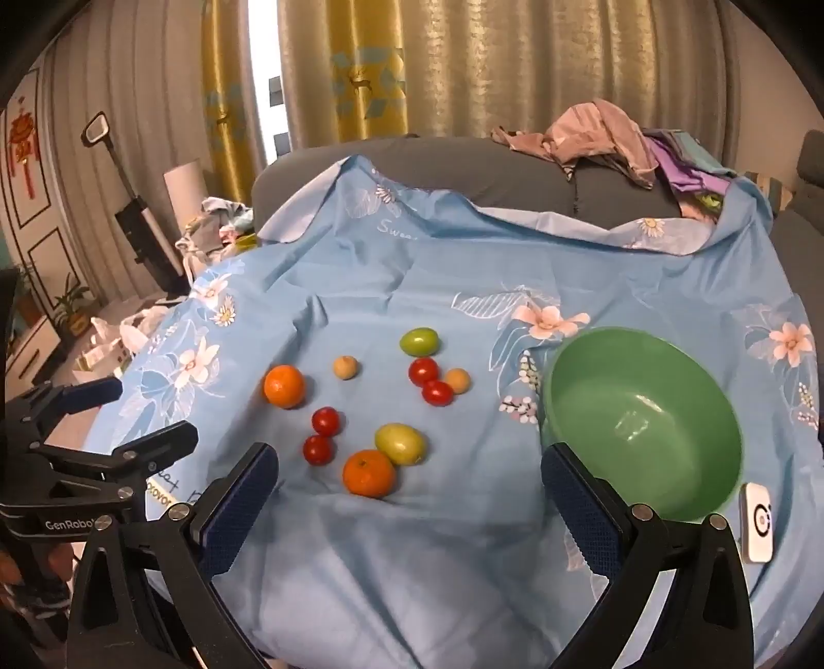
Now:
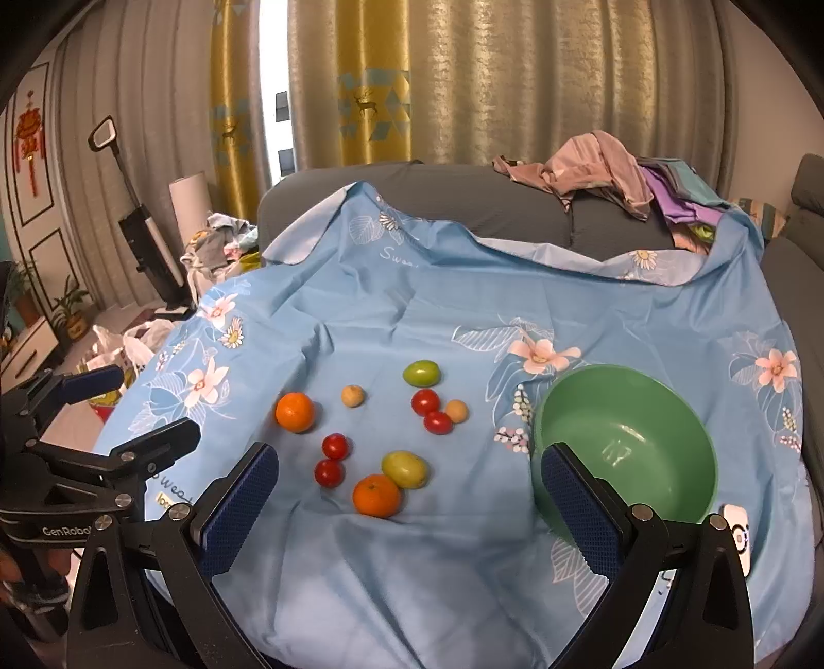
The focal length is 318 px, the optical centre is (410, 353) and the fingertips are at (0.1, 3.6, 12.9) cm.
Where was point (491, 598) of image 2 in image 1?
[497, 592]
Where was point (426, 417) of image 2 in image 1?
[424, 387]
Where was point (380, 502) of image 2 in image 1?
[372, 480]
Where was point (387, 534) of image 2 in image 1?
[380, 517]
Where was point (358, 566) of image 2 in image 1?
[348, 553]
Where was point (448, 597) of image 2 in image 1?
[449, 592]
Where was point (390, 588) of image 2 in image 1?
[383, 579]
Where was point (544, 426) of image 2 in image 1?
[553, 396]
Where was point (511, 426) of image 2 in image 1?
[517, 394]
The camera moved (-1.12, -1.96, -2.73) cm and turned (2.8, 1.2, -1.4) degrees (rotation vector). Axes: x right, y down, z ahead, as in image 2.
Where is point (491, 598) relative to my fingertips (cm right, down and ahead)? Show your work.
Same point in image 1: (497, 592)
Lens distortion: too large to triangulate
Depth ~ 19.3 cm
Right of the camera ~ 6.5 cm
Down from the camera ~ 19.7 cm
Offset = (right, down, depth) - fingertips = (6.5, 19.7, 19.3) - (0.1, 3.6, 12.9) = (6.4, 16.1, 6.4) cm
Between the fingers? no
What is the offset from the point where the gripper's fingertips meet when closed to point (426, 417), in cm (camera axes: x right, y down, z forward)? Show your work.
Same point in image 1: (424, 387)
Lens distortion: small
With the camera's turn undone = (424, 387) rotated by (-2.8, -1.2, 1.4) degrees = (416, 403)
Disparity in y = 403 - 417 = -14 px
Pixels from centre = 403 - 353 = 50 px
Depth = (focal length * move down - pixels from centre * move ahead) / disparity = (318 * (-1.96) - 50 * (-2.73)) / (-14) = (-623.28 - (-136.5)) / (-14) = -486.78 / (-14) = 34.8 cm
Right of the camera = (x - centre x) * depth / focal length = (426 - 410) * 34.8 / 318 = 1.8 cm
Down from the camera = (y - centre y) * depth / focal length = (417 - 353) * 34.8 / 318 = 7.0 cm
Offset = (right, down, depth) - fingertips = (1.8, 7.0, 34.8) - (0.1, 3.6, 12.9) = (1.7, 3.4, 21.9) cm
Between the fingers? no
